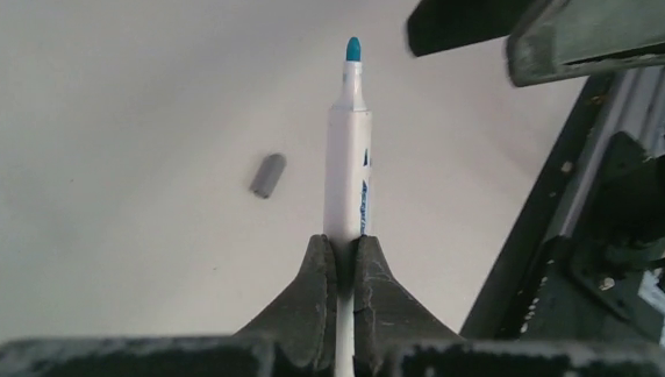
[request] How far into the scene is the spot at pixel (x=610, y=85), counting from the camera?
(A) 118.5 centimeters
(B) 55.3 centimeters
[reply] (B)
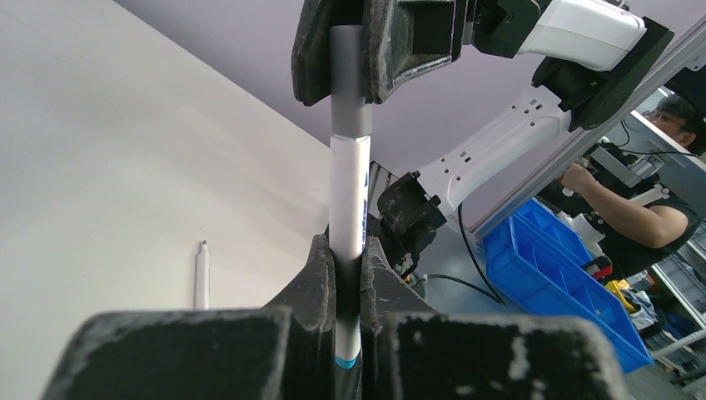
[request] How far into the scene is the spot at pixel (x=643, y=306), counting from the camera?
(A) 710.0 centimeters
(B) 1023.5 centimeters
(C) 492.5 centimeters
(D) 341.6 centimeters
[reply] (D)
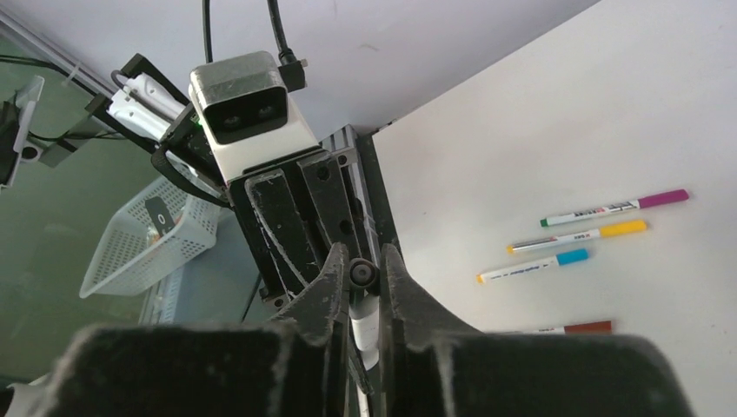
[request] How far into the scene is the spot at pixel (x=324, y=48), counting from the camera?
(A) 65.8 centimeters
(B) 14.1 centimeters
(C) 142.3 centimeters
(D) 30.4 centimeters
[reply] (A)
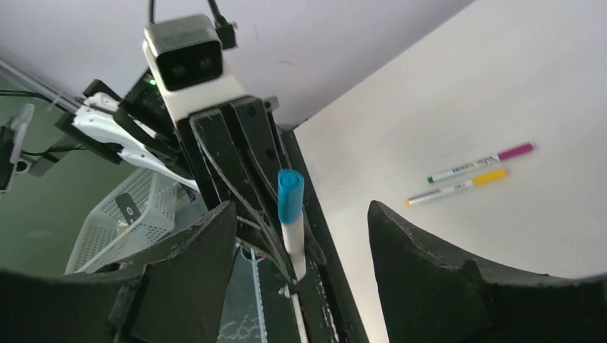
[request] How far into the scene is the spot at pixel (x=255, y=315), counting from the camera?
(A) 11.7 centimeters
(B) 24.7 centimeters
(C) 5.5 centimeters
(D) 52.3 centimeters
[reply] (D)
